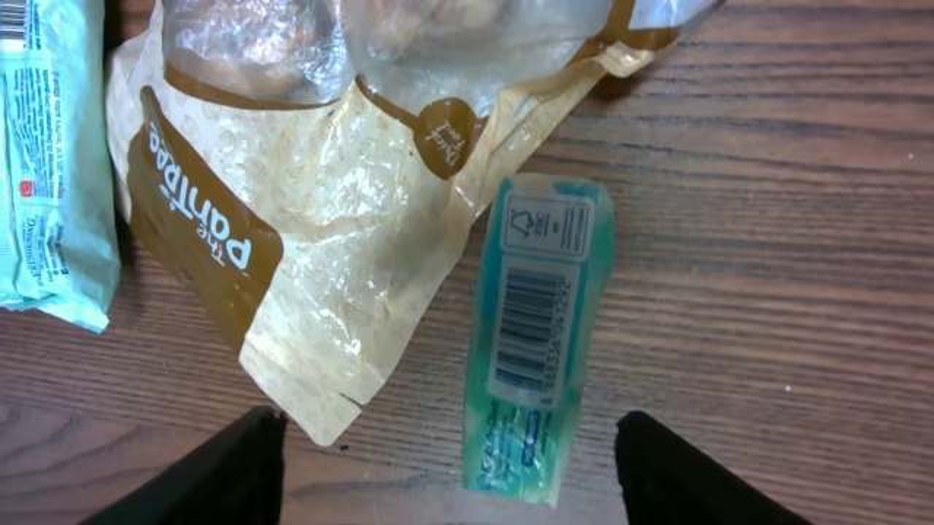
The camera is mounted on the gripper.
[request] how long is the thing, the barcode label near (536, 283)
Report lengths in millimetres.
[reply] Around 32 millimetres.
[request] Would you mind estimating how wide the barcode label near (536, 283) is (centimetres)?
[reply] Around 1.6 centimetres.
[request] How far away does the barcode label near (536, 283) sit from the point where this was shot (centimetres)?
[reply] Around 9.9 centimetres.
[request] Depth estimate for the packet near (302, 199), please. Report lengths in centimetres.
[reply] Around 12.9 centimetres.
